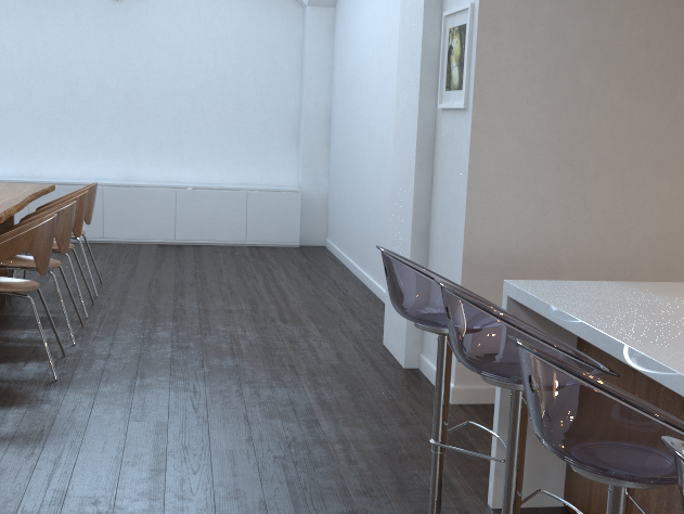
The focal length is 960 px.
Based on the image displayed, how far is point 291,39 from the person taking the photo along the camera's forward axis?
10562 millimetres

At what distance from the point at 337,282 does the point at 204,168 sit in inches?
117

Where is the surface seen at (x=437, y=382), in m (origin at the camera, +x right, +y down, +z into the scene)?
(0.31, 0.41, 3.10)

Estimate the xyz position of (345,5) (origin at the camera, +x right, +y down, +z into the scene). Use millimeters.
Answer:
(36, -2491, 9661)

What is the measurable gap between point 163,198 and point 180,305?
129 inches

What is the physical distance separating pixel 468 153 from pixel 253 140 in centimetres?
622

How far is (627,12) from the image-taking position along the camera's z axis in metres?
4.71

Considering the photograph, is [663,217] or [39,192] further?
[39,192]

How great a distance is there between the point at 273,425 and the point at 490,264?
4.41 ft

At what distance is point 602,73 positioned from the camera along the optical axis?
186 inches

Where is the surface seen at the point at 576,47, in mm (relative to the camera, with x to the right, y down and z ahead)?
(1143, -1022, 4697)

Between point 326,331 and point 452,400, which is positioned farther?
point 326,331

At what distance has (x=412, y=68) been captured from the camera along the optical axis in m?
5.47

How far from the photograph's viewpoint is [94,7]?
1019cm

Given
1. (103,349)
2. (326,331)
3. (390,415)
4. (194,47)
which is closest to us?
(390,415)

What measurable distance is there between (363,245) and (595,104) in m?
3.90

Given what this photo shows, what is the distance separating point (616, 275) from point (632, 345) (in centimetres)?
252

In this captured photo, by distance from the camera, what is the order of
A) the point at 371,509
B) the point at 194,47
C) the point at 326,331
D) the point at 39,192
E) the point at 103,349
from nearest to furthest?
the point at 371,509 < the point at 103,349 < the point at 326,331 < the point at 39,192 < the point at 194,47

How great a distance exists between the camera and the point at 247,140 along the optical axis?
34.9 ft

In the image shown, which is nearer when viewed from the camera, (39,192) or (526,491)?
(526,491)

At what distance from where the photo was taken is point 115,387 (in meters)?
4.92

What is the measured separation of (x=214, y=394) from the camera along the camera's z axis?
16.0 feet

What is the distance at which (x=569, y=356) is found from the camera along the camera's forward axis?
2.22 metres
